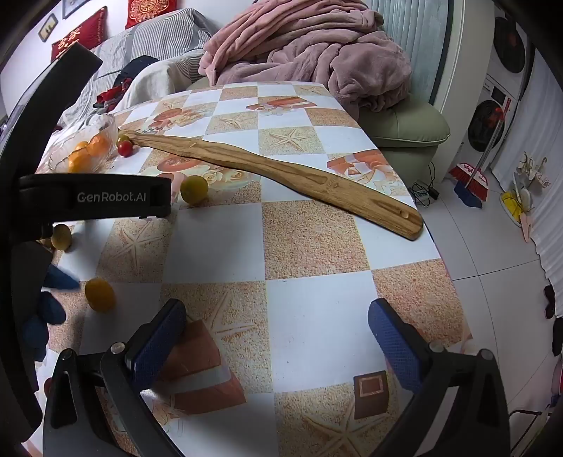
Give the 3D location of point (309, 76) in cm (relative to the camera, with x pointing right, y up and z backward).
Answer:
(8.2, 41.1, -42.4)

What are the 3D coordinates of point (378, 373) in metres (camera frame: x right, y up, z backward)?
(0.053, -0.070, -0.087)

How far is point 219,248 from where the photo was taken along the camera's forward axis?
135 mm

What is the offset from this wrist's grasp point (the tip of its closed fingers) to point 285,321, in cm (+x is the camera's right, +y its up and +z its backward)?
(0.4, -0.6, 2.1)

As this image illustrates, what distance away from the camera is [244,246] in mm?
137

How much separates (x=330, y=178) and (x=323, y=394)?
147 millimetres

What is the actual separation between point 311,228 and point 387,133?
0.608m

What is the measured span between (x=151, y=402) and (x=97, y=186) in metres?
0.113

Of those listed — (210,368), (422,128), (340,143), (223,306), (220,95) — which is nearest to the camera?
(210,368)

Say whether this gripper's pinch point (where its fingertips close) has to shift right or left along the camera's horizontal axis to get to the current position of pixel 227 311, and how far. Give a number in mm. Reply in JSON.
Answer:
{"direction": "left", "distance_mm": 28}

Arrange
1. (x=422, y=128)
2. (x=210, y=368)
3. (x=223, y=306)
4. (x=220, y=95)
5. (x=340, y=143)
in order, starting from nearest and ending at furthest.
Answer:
1. (x=210, y=368)
2. (x=223, y=306)
3. (x=340, y=143)
4. (x=220, y=95)
5. (x=422, y=128)

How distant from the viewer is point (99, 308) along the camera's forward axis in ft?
0.319

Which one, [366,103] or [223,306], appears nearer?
[223,306]

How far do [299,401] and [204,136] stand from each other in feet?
0.873

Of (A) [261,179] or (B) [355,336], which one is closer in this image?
(B) [355,336]

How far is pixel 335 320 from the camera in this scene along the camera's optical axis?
10.7cm

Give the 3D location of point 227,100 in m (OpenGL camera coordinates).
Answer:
(-0.080, 0.231, -0.298)

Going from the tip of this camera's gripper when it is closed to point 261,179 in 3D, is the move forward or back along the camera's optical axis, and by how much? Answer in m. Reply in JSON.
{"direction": "forward", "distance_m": 0.045}

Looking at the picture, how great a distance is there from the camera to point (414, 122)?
0.507m

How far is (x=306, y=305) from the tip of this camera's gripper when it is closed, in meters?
0.022

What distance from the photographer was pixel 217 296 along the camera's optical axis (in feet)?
0.382

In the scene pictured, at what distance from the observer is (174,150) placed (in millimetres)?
198

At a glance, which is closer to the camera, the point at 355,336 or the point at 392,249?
the point at 355,336

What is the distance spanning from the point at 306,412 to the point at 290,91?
41.6 centimetres

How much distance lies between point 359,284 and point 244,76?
1.962 ft

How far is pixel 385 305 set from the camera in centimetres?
9.5

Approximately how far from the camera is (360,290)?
0.117 metres
